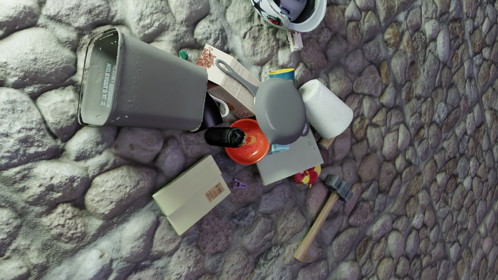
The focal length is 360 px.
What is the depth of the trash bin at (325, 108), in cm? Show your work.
Edge pixels: (300, 87), (344, 130)
Real span ≈ 20.0 cm
Apparent span = √((344 − 300)² + (130 − 87)²) = 62 px
Depth = focal length × real span / apparent span = 360 × 20.0 / 62 = 116.1 cm
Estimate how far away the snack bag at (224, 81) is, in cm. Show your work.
Edge pixels: (196, 62), (254, 112)
Real span ≈ 20.7 cm
Apparent span = √((254 − 196)² + (112 − 62)²) = 77 px
Depth = focal length × real span / apparent span = 360 × 20.7 / 77 = 96.8 cm
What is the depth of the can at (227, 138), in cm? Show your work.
Edge pixels: (204, 137), (245, 137)
Real span ≈ 10.8 cm
Apparent span = 245 − 204 = 41 px
Depth = focal length × real span / apparent span = 360 × 10.8 / 41 = 94.8 cm
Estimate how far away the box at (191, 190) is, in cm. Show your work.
Edge pixels: (164, 215), (221, 172)
Real span ≈ 18.6 cm
Apparent span = √((221 − 164)² + (215 − 172)²) = 71 px
Depth = focal length × real span / apparent span = 360 × 18.6 / 71 = 94.3 cm
